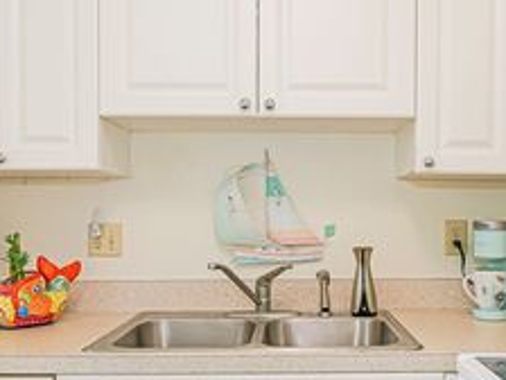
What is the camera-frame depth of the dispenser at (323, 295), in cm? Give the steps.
Edges: (323, 269), (324, 315)
Physical span across the line of sight: about 15.0 cm
Span in pixels = sqrt((324 - 323)^2 + (315 - 269)^2) = 46 px
Focal length: about 520 px
Distance from the camera = focal length * physical span / span in pixels = 520 * 15.0 / 46 = 169.6 cm
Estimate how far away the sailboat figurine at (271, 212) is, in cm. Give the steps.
Edges: (243, 165), (307, 263)
Physical span across the line of sight: about 40.6 cm
Span in pixels = sqrt((307 - 243)^2 + (263 - 165)^2) = 117 px
Distance from the camera = focal length * physical span / span in pixels = 520 * 40.6 / 117 = 180.4 cm
